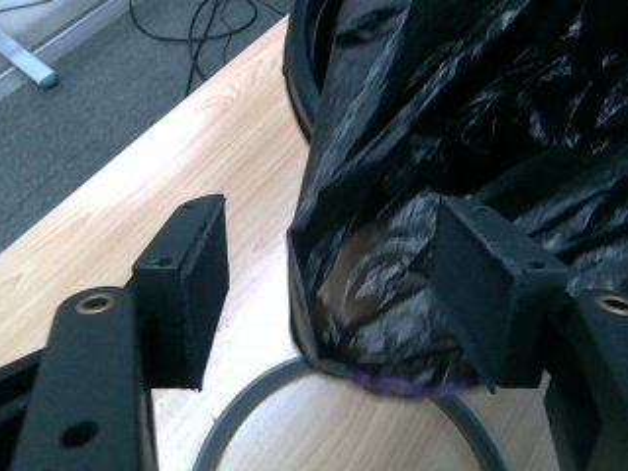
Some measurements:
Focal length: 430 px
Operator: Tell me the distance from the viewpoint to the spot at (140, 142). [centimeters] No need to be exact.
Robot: About 51 cm.
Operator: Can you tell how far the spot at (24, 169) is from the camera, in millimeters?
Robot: About 1272 mm.
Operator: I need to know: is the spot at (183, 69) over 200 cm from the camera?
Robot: Nope.
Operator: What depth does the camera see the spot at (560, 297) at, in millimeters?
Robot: About 78 mm.
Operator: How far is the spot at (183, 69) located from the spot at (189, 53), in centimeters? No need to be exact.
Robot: About 8 cm.
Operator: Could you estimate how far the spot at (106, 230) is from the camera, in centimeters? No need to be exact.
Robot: About 45 cm.
